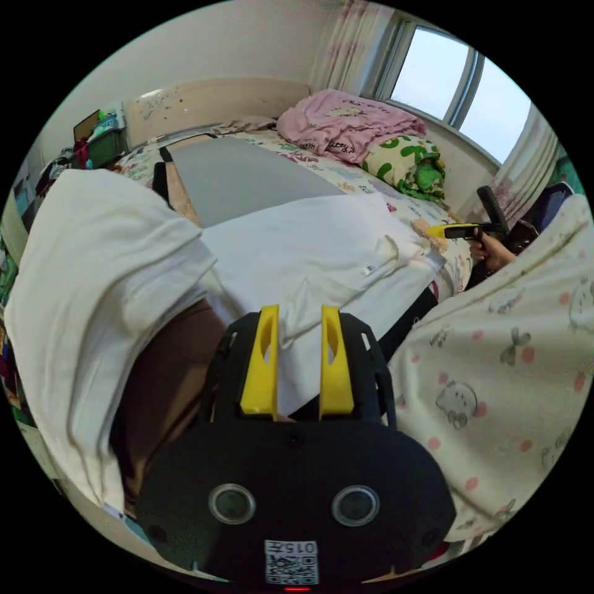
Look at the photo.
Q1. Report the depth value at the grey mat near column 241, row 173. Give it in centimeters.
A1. Roughly 53.1 centimeters.

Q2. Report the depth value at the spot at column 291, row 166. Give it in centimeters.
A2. Roughly 62.0 centimeters.

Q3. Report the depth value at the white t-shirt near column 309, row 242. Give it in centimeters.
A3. Roughly 38.6 centimeters.

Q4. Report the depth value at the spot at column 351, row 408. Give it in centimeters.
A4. Roughly 6.1 centimeters.

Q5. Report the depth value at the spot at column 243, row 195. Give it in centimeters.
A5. Roughly 45.3 centimeters.

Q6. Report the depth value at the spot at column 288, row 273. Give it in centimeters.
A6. Roughly 33.4 centimeters.

